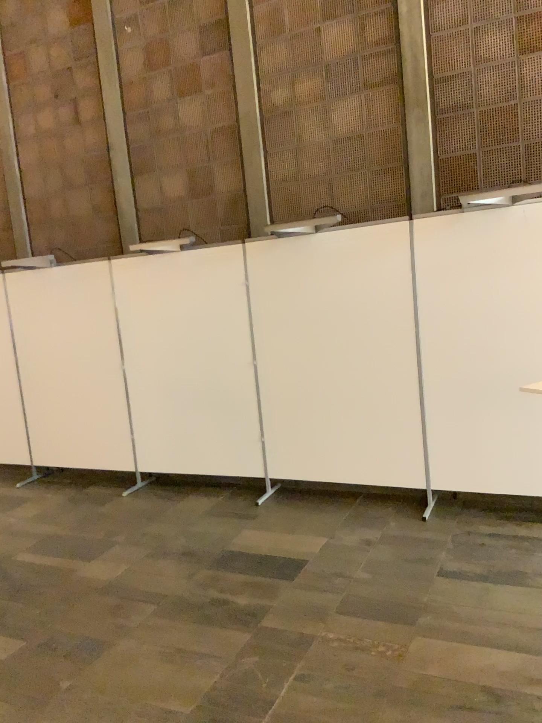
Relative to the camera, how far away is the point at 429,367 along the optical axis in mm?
3961

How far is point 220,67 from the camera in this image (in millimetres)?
4516

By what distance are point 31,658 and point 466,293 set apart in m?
3.10

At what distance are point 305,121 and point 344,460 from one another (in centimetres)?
244

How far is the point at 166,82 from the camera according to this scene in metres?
4.74

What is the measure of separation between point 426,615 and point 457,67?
127 inches

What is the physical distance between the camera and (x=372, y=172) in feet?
13.7

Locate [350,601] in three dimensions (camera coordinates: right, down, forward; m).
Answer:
(0.40, 1.23, 3.00)

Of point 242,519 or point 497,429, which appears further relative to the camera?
point 242,519

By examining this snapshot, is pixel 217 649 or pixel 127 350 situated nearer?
pixel 217 649

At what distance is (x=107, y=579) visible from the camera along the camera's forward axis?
3480 millimetres

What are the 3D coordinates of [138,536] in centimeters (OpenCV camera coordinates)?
(-88, 123, 404)

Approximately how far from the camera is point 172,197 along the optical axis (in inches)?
192

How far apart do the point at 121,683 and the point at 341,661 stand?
94 cm

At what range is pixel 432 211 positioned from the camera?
3961 mm

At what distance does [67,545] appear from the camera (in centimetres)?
399

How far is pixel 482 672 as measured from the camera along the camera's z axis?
2416 millimetres

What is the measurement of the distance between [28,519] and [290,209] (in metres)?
3.02

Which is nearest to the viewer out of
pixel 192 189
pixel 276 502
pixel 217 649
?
pixel 217 649

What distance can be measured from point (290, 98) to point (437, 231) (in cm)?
148

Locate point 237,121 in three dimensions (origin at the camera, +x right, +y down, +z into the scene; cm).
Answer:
(-24, -174, 451)

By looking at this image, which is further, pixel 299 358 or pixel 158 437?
pixel 158 437

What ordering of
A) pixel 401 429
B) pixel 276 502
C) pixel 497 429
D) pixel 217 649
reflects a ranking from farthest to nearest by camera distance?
pixel 276 502
pixel 401 429
pixel 497 429
pixel 217 649
